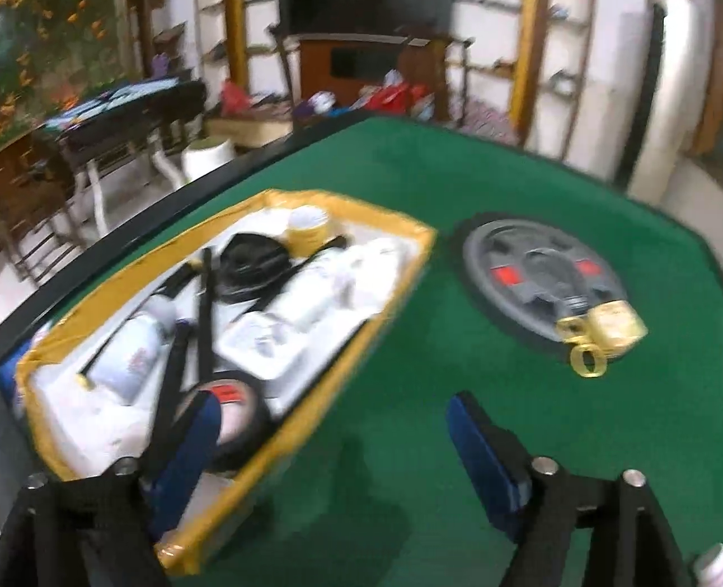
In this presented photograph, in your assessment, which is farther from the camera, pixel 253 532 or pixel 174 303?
pixel 174 303

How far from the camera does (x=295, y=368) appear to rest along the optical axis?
203 millimetres

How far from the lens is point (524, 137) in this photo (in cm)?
186.8

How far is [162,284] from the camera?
251 millimetres

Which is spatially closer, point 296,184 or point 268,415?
point 268,415

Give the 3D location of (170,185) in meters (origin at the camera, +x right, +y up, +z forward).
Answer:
(-1.296, 0.751, 2.014)

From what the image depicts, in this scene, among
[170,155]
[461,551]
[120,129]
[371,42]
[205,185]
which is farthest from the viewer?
[170,155]

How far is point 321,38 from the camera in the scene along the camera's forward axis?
1926 mm

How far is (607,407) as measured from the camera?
0.207 meters

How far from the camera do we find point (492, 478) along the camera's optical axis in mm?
73

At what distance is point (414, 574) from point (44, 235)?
8.296 ft

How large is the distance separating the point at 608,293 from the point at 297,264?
32.6 centimetres

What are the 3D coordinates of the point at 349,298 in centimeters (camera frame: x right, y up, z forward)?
(-0.9, -0.4, 25.5)

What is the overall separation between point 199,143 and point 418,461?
1983 mm

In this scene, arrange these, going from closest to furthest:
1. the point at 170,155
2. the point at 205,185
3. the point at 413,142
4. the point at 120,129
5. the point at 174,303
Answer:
the point at 174,303, the point at 205,185, the point at 413,142, the point at 120,129, the point at 170,155

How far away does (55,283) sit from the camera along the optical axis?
0.846ft

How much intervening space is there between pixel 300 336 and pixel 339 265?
0.227ft

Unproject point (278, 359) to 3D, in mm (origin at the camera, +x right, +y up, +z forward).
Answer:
(-49, -39, 196)

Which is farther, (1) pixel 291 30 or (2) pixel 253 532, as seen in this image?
(1) pixel 291 30

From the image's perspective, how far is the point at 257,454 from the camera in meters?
0.156

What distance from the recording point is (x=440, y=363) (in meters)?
0.235

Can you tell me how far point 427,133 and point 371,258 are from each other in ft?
1.602

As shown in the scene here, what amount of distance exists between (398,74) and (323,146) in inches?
75.85
